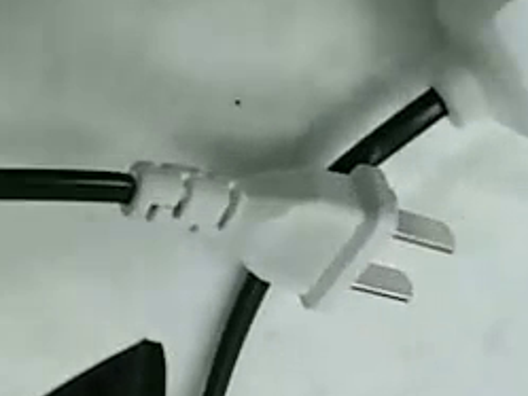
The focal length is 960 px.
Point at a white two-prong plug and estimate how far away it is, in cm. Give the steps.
Pixel: (312, 234)
Edge pixels: (289, 288), (291, 170)
Size in pixels = √((291 - 289)² + (288 - 170)²) = 118 px
True size ≈ 1.9 cm
Depth = focal length · true size / size in pixels = 960 · 1.9 / 118 = 15.5 cm
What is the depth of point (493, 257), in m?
0.175
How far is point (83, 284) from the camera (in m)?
0.161
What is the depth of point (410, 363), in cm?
17.9
